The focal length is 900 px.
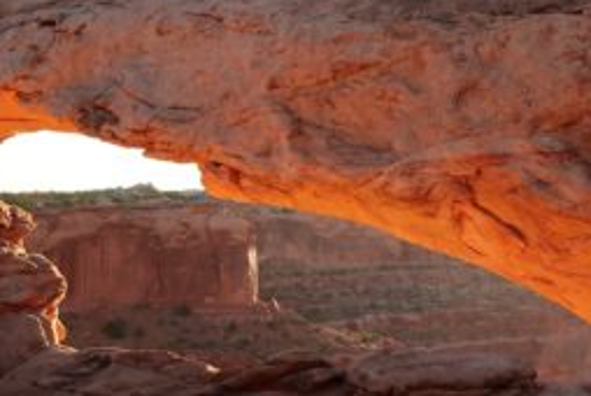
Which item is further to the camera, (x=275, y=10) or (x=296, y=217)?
(x=296, y=217)

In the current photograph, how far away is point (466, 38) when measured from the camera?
36.3ft

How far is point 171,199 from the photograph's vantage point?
41.1 meters

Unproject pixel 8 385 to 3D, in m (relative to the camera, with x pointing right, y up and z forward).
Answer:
(-2.85, -1.85, 9.01)

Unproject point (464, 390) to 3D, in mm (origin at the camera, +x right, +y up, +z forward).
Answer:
(1392, -1582, 7540)

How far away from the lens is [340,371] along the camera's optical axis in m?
8.21

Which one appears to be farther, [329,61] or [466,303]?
[466,303]

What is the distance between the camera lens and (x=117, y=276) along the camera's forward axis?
34.0 m

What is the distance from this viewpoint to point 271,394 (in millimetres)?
8183

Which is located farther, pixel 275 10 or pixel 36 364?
pixel 275 10

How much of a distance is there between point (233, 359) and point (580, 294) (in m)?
4.98

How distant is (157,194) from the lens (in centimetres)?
5003

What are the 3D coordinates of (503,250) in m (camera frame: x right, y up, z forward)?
(2.64, -0.66, 11.50)

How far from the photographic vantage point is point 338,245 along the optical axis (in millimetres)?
46242

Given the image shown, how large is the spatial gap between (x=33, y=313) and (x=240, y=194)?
342 cm

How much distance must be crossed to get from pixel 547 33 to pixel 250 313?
25802mm

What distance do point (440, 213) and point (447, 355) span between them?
11.5 ft

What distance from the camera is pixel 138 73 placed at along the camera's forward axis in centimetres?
1305

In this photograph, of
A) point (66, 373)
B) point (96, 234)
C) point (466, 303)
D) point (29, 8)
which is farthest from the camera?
point (466, 303)

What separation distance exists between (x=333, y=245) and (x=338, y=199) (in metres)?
34.6

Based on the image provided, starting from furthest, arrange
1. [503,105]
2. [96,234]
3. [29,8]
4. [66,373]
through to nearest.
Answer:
1. [96,234]
2. [29,8]
3. [503,105]
4. [66,373]

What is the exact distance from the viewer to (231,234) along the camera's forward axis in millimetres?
36001

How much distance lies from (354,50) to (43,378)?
5.51 m
